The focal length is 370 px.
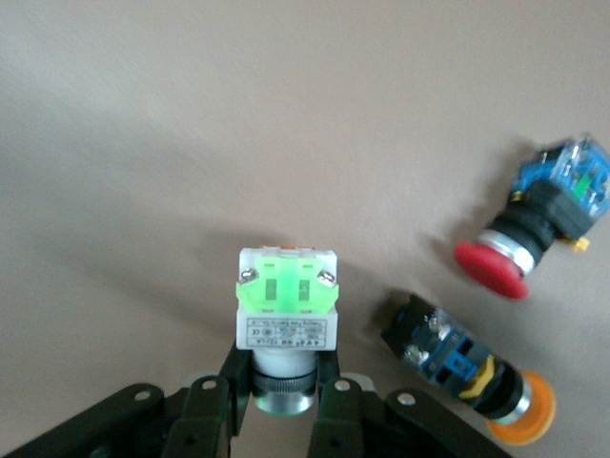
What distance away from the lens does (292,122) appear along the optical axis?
0.601 ft

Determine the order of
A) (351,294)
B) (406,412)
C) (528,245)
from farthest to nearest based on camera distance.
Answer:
(351,294), (528,245), (406,412)

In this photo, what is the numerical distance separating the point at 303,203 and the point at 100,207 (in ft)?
0.326

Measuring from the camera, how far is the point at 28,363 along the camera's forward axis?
0.182 m

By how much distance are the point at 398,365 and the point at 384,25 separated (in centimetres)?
17.7

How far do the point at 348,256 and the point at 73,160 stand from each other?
14.2 cm

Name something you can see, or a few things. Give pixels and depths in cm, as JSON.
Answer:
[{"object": "orange-yellow cap", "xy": [529, 414], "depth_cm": 17.5}]

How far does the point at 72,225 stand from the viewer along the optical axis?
17.9 cm

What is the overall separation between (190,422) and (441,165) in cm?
16.4

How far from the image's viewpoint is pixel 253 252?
5.21 inches

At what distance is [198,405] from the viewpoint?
10.5 centimetres

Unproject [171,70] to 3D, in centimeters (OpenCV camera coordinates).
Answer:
(-6.6, -7.8, 17.6)

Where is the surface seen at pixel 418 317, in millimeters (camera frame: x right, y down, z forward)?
(52, 40, 174)

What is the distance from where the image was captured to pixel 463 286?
0.655 feet

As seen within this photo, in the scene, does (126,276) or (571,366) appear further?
(571,366)

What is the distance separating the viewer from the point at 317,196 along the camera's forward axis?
18.8 centimetres

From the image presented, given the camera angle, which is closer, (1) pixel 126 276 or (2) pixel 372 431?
(2) pixel 372 431

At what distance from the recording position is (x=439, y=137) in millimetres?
191
